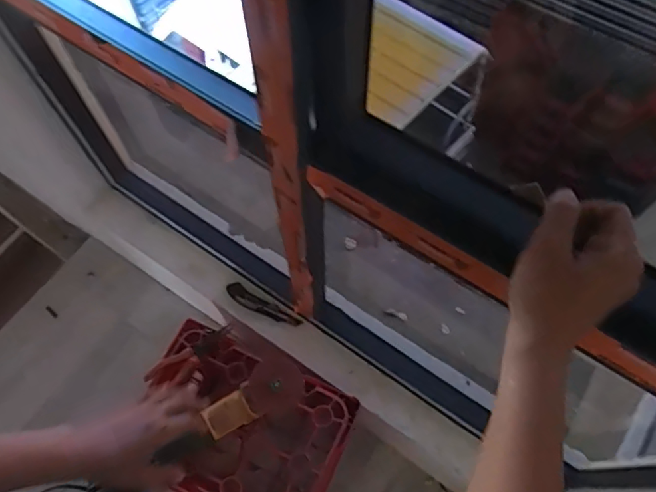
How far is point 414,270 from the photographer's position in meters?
1.554

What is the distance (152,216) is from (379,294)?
0.683 meters

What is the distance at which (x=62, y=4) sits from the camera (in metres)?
0.684

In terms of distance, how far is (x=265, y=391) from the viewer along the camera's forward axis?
1024 mm

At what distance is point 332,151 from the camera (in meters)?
0.582

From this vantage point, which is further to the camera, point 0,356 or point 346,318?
point 0,356

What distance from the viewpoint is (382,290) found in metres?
1.559

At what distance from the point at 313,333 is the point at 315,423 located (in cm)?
19.8

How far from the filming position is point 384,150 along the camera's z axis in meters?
0.564

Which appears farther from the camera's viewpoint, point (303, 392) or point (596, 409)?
point (596, 409)

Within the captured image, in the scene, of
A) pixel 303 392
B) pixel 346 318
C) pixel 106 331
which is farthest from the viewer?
pixel 106 331

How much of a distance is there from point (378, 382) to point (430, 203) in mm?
603

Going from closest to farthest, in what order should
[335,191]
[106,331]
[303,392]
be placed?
[335,191], [303,392], [106,331]

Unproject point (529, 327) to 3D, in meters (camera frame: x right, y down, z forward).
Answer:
(0.135, 0.055, 0.358)

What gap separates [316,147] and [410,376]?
0.643 meters

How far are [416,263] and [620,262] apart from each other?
119.9 centimetres

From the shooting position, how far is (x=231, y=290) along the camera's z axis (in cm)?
115.1

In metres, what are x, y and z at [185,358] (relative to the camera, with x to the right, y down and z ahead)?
(-0.283, 0.224, 1.031)

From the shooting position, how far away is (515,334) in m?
0.360

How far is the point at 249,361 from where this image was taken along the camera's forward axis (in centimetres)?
105.0

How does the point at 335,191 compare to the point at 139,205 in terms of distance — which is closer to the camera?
the point at 335,191

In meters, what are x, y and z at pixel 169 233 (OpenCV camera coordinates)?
(-0.380, -0.029, 1.245)

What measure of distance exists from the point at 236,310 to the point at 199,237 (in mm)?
215
